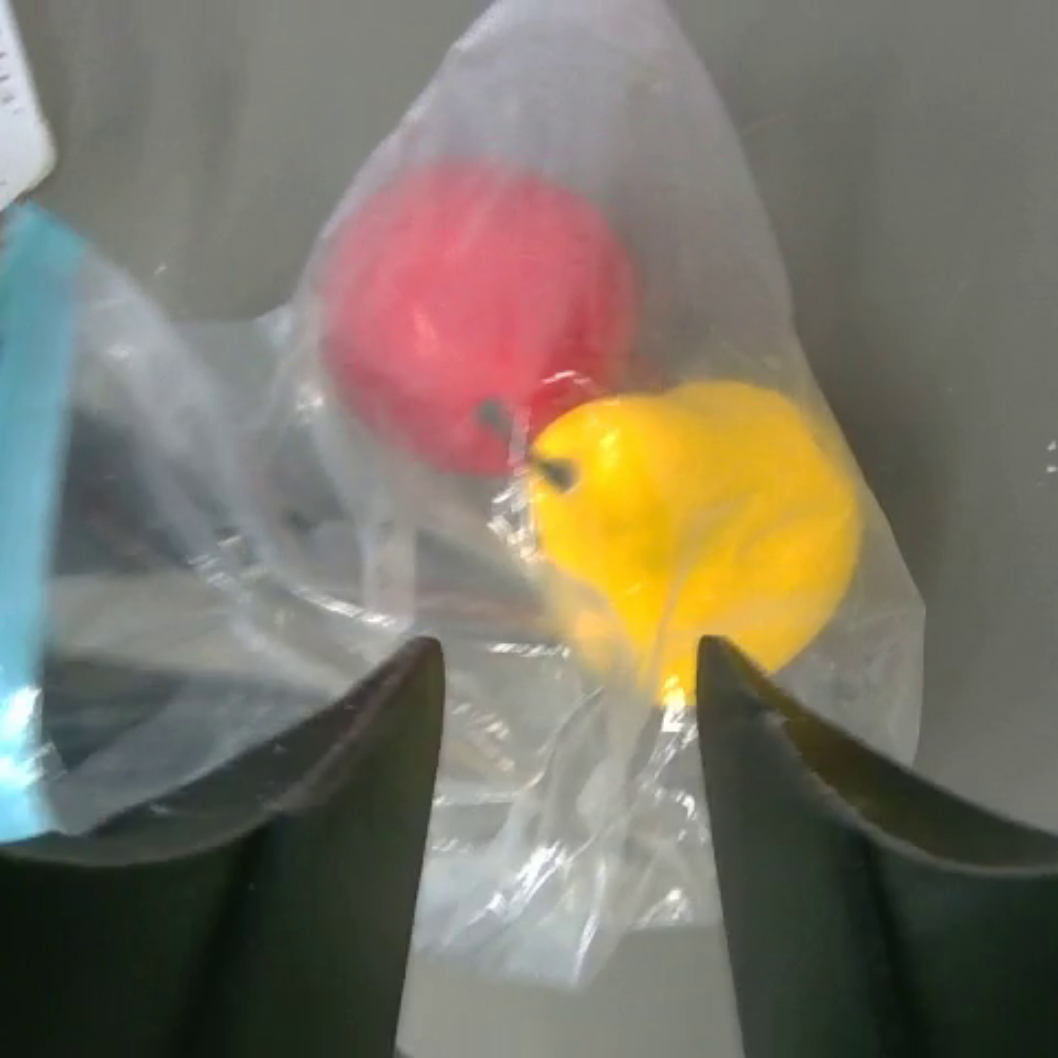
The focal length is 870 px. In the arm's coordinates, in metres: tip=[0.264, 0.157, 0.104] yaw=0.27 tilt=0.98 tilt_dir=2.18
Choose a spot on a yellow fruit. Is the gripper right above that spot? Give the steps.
Yellow fruit: pixel (702, 521)
Where the gripper would land: (644, 637)
Offset right in the image ≈ 0.013 m
Offset up in the image ≈ 0.023 m
Image right, in the arm's axes = (cos(yaw), sin(yaw)) = (cos(0.27), sin(0.27)) = (0.964, 0.267)
Image up, in the arm's axes = (-sin(yaw), cos(yaw)) = (-0.267, 0.964)
Move = offset right × image right + offset up × image up = 0.013 × (0.964, 0.267) + 0.023 × (-0.267, 0.964) = (0.006, 0.026) m
Target = tip + move = (0.264, 0.157) + (0.006, 0.026) = (0.270, 0.183) m
Length of the move = √(0.006² + 0.026²) = 0.027 m
Lined up (within 0.02 m)? 0.027 ≥ 0.02, so no
